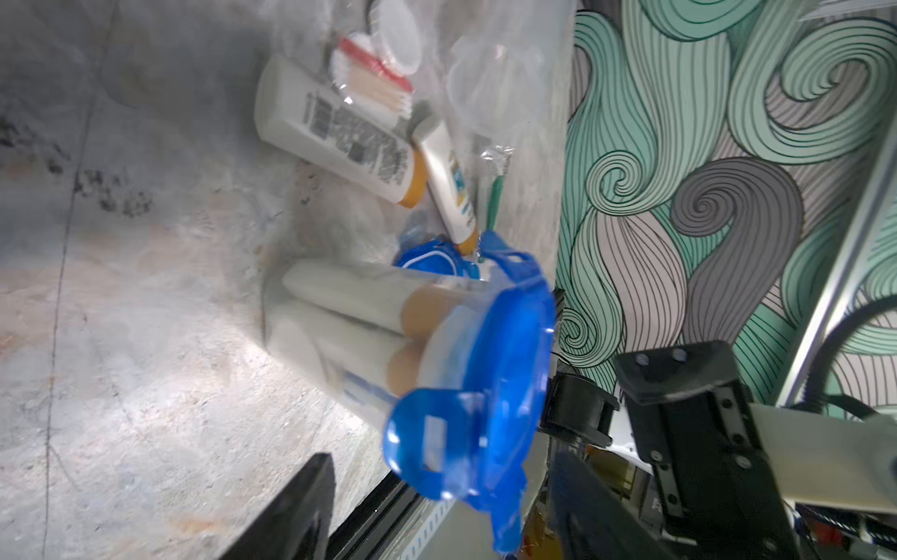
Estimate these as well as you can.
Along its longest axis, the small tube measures 4.8in.
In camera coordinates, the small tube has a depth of 10.6in.
